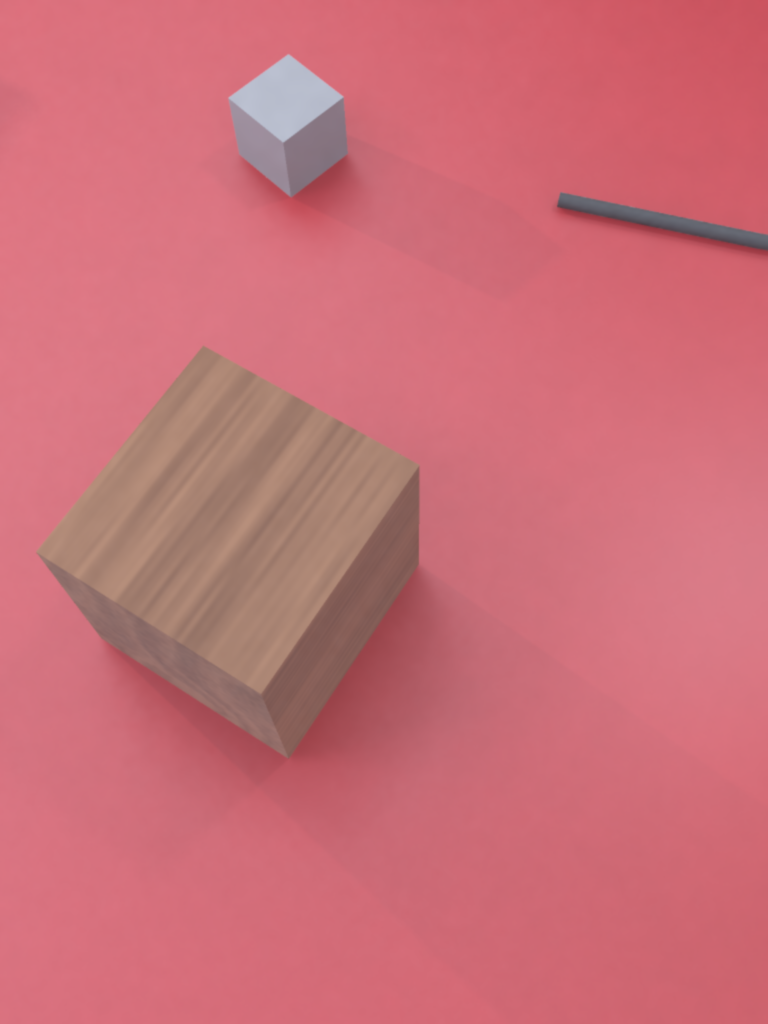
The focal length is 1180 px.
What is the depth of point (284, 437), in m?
0.257
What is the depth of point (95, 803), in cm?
28.2
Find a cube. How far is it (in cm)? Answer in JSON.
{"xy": [289, 125], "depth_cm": 33.7}
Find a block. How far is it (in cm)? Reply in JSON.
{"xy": [242, 547], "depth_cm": 24.7}
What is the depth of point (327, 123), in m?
0.344
